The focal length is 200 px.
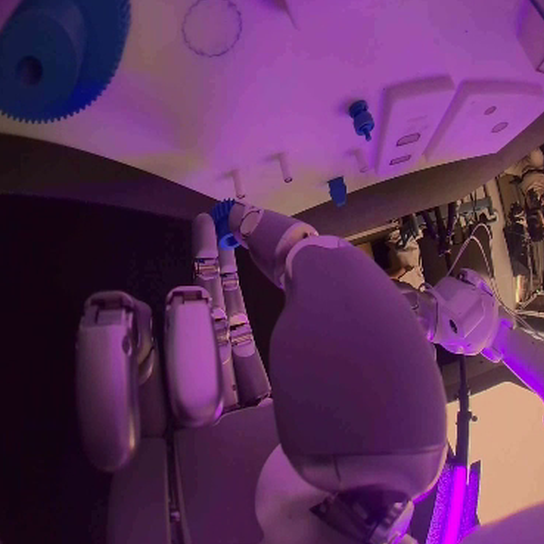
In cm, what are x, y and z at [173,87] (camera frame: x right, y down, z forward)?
(-4.8, -7.2, 7.5)

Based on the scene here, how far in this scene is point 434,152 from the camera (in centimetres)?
16.6

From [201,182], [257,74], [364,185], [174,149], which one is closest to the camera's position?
[257,74]

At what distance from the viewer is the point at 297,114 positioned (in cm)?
11.8

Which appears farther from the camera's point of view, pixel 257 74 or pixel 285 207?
pixel 285 207

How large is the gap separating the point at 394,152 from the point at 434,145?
51mm

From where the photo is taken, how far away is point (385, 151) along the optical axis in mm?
160

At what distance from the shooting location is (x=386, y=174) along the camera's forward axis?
21.6 cm

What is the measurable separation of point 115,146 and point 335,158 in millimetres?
181

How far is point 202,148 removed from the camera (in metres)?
0.12

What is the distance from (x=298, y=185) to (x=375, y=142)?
0.09 m

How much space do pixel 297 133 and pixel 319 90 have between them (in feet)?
0.12

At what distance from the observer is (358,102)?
11.1cm

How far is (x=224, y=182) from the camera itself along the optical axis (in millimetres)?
173

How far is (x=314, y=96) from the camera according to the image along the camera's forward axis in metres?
0.10

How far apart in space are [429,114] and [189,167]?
0.19 metres

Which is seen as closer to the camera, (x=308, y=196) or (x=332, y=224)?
(x=308, y=196)

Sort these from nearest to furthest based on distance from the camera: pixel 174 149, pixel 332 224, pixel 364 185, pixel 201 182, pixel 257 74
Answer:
pixel 257 74 < pixel 174 149 < pixel 201 182 < pixel 364 185 < pixel 332 224

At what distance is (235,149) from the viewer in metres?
0.14

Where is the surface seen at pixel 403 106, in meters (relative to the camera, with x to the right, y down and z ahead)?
(0.090, -0.094, 0.104)

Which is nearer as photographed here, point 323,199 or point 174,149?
point 174,149

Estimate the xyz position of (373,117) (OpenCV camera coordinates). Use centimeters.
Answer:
(7.7, -9.7, 12.6)

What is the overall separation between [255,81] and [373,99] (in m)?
0.08
